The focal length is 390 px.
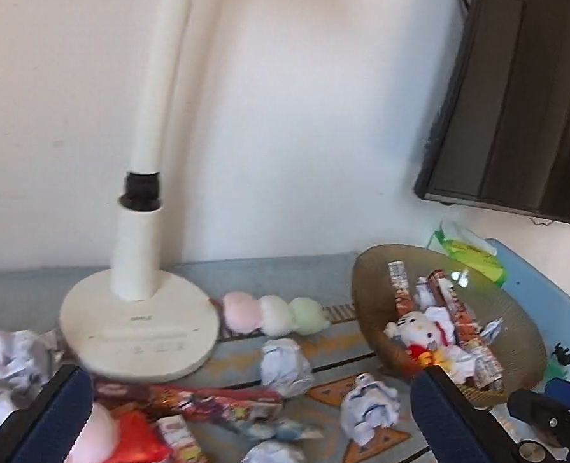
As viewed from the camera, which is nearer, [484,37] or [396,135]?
[484,37]

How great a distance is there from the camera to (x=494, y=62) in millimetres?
404

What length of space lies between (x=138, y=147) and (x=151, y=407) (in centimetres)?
21.5

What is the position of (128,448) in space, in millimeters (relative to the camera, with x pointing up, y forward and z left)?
(-148, 222, 105)

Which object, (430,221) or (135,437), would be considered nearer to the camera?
(135,437)

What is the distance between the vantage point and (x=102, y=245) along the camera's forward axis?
1.332 ft

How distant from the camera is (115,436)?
20.2 cm

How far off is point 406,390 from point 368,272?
15.2 centimetres

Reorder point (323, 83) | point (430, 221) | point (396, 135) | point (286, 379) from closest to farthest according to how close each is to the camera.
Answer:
point (286, 379), point (323, 83), point (396, 135), point (430, 221)

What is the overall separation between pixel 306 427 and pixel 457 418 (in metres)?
0.251

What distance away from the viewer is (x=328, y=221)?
55.1 centimetres

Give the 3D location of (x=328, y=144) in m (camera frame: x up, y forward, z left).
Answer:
(0.109, 0.484, -0.056)

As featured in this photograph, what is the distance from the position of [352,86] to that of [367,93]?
0.026 meters

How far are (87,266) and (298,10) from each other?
0.372 m

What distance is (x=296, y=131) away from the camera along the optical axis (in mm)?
454

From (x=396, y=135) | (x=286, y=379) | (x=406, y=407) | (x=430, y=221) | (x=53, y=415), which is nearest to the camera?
(x=53, y=415)

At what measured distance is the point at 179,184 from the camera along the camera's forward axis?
41.9 cm

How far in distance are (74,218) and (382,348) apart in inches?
13.51

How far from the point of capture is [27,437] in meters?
0.061

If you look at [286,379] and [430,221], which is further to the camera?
[430,221]

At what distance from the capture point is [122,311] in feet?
1.143

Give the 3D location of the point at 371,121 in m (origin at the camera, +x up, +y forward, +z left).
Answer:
(0.145, 0.496, -0.116)

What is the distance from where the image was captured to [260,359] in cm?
36.9
